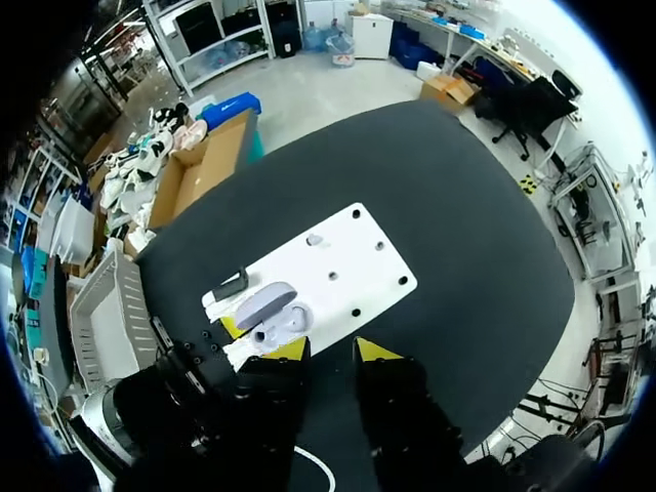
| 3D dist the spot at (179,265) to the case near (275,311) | 0.303 metres |
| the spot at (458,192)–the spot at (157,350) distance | 0.483 metres |
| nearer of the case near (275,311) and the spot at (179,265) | the case near (275,311) |
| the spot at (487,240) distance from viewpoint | 0.320 metres |
